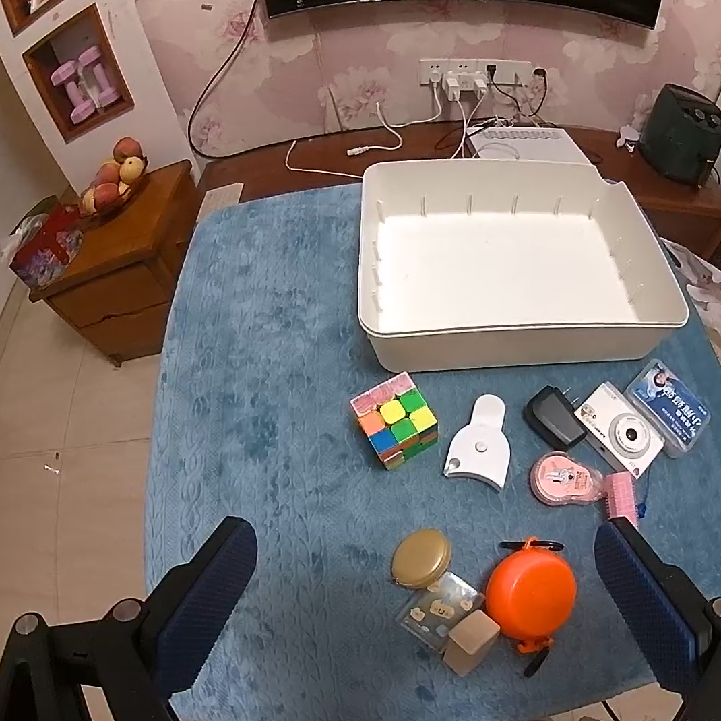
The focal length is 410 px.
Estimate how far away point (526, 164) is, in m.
0.421
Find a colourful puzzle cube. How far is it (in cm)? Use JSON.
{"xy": [395, 417], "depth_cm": 33.2}
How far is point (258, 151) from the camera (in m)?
1.067
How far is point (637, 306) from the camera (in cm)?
42.3
